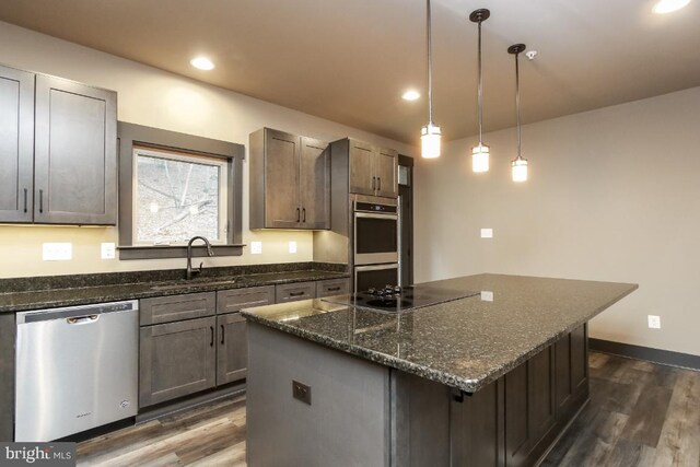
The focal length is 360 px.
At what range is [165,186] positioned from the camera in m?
3.02

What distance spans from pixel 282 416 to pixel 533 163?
4003 millimetres

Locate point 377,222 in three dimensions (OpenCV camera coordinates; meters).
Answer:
(0.29, -0.12, 3.83)

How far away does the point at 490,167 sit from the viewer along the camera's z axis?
4.64 metres

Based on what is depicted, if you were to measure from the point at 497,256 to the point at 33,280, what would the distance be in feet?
14.7

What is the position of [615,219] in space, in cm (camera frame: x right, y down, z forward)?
(271, -15, 372)

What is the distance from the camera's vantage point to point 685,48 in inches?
101

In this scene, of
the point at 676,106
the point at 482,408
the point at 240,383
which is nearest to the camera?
the point at 482,408

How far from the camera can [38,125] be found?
213 centimetres

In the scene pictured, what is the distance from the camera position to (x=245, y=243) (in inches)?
134

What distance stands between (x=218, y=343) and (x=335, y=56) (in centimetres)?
228

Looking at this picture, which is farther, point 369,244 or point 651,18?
point 369,244

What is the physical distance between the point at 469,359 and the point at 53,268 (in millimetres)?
2676

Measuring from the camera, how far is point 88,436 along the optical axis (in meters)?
2.19

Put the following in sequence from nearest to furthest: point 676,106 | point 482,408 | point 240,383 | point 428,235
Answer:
point 482,408, point 240,383, point 676,106, point 428,235

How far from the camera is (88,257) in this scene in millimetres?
2539

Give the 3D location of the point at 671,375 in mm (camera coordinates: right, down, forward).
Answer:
(2810, 1245, 3186)

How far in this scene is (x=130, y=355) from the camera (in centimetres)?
229

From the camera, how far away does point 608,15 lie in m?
2.17

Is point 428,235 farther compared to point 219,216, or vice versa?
point 428,235

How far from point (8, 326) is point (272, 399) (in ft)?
4.84

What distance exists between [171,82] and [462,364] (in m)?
3.05

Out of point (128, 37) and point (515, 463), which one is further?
point (128, 37)
